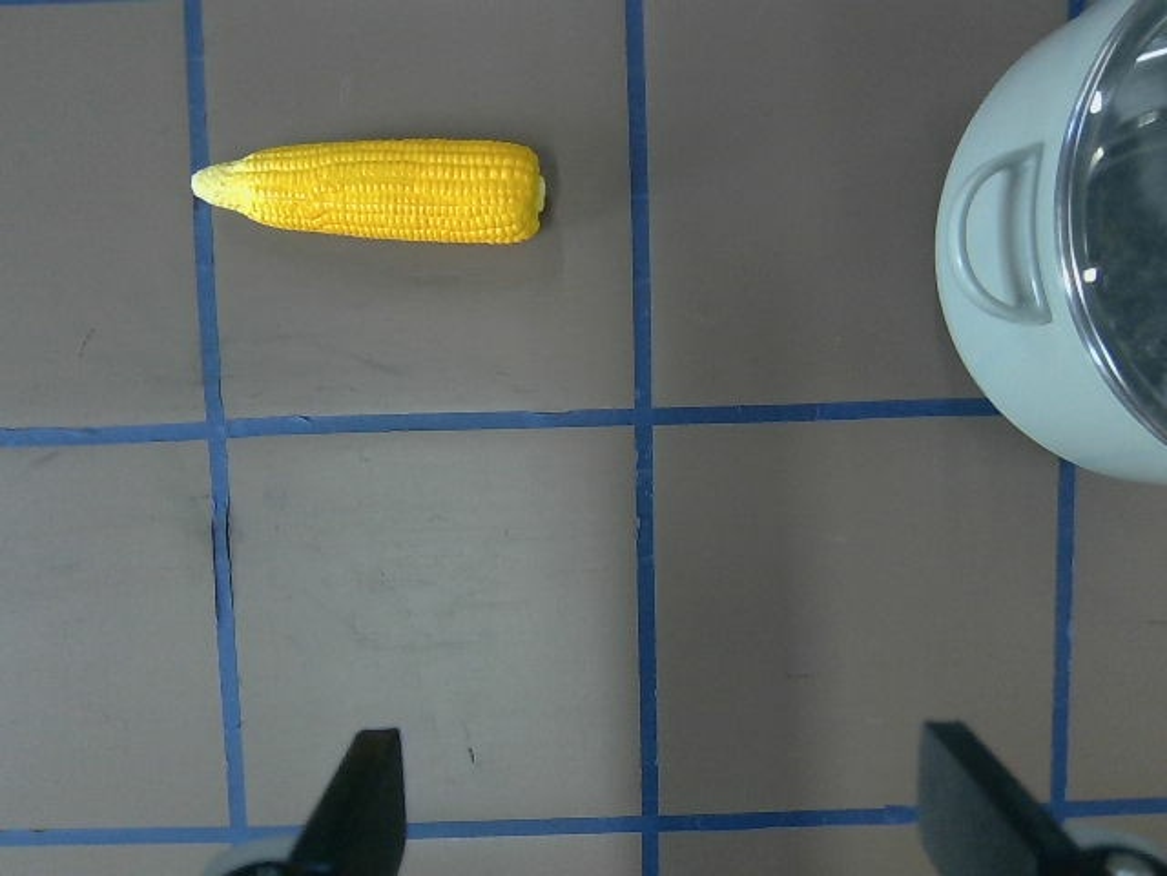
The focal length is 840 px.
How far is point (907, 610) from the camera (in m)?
0.484
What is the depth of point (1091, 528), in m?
0.481
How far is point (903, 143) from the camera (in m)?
0.464
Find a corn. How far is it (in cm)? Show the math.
Pixel: (387, 190)
Edges: (192, 182), (543, 194)
Size in the image = √((543 − 192)² + (194 − 182)²) = 351 px
Real size ≈ 18.4 cm
Distance = focal length × real size ÷ size in the image = 840 × 18.4 ÷ 351 = 44.0 cm
